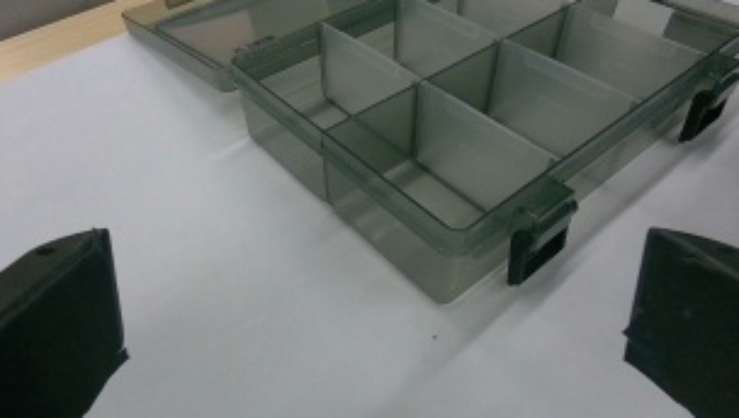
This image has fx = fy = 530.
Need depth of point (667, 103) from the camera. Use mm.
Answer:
210 millimetres.
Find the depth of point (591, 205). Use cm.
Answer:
Around 22.3 centimetres.
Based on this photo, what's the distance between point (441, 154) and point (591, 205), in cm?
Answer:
Close to 6.5 centimetres.
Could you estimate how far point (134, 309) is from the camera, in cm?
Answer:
Estimated at 18.3 centimetres.
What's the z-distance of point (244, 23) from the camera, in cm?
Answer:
Estimated at 32.6 centimetres.
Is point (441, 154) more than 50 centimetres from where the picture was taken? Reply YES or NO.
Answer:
NO
